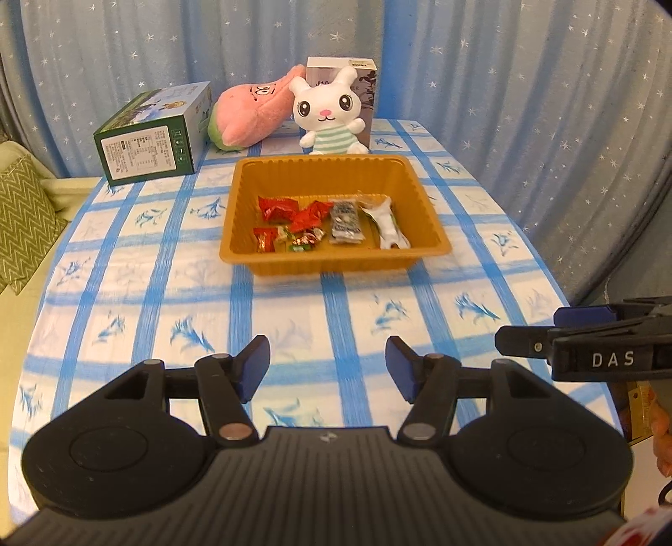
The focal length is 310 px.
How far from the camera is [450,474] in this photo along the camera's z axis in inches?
1.83

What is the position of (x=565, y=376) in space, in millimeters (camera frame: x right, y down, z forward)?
(115, 54, 113)

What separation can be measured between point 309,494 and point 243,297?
34.9 centimetres

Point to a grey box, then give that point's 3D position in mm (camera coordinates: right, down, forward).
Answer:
(367, 84), at (76, -351, 533)

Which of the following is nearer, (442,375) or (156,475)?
(156,475)

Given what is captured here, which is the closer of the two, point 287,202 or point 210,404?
point 210,404

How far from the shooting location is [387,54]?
2.199 feet

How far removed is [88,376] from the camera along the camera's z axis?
281 mm

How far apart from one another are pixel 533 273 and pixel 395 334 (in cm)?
26.6

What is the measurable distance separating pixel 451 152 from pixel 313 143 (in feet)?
1.606

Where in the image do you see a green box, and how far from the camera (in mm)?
(153, 134), 477 mm

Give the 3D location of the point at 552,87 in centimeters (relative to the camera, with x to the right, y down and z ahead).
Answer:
(65.2, -52.0, 62.4)

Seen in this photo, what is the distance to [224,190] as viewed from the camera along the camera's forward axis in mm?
519

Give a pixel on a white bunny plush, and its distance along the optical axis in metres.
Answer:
[330, 115], 0.503 metres

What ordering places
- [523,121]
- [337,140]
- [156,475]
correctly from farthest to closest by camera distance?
1. [523,121]
2. [337,140]
3. [156,475]

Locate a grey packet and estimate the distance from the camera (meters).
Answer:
(345, 221), 0.438 meters

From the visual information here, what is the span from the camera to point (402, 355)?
4.42 inches

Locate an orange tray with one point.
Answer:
(336, 262)

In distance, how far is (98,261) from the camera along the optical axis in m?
0.396

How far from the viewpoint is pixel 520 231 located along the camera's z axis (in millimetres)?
485

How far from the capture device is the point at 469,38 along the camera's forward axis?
22.07 inches

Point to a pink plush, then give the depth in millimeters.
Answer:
[251,113], 552 millimeters

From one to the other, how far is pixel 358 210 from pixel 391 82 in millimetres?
485
